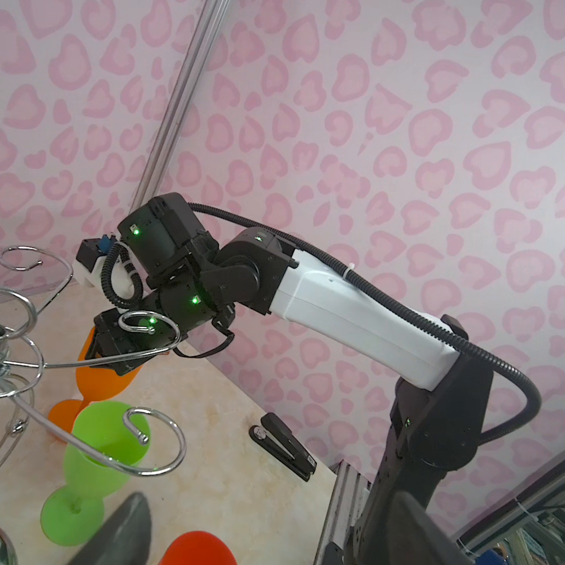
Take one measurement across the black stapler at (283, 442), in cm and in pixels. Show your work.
True span ≈ 13.7 cm
Endpoints: (260, 424), (315, 467)
Span in the image = √((315 − 260)² + (467 − 424)²) = 70 px
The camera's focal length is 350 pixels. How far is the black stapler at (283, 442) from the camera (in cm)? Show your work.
Depth = focal length × true span ÷ span in the image = 350 × 13.7 ÷ 70 = 68.5 cm
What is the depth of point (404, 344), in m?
0.326
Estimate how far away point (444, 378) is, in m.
0.322
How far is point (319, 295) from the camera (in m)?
0.324
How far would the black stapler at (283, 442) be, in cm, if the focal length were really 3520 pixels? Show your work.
Depth = focal length × true span ÷ span in the image = 3520 × 13.7 ÷ 70 = 688.9 cm
